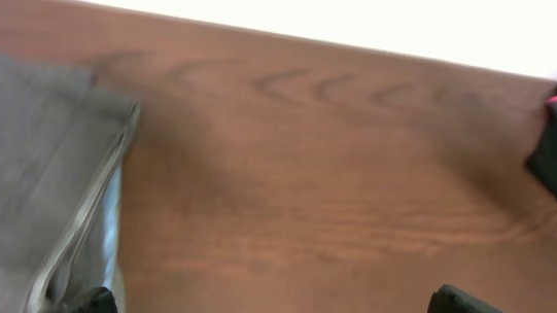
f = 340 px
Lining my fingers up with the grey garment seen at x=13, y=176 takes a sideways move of 19.8 cm left.
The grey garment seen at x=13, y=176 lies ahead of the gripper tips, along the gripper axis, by 15.8 cm.
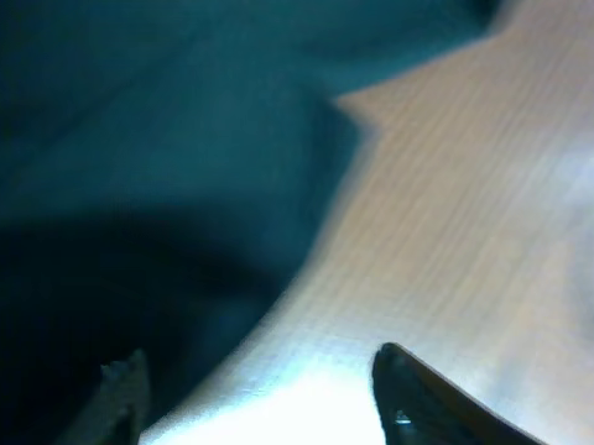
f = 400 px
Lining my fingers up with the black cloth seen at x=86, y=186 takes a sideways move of 5.6 cm left.
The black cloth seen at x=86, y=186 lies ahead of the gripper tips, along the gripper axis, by 5.0 cm.
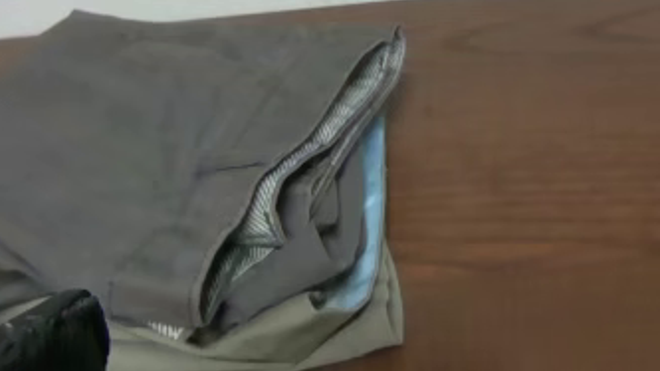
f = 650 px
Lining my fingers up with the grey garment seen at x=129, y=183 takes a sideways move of 13.1 cm left.
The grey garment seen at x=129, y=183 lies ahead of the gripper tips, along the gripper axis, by 18.0 cm.
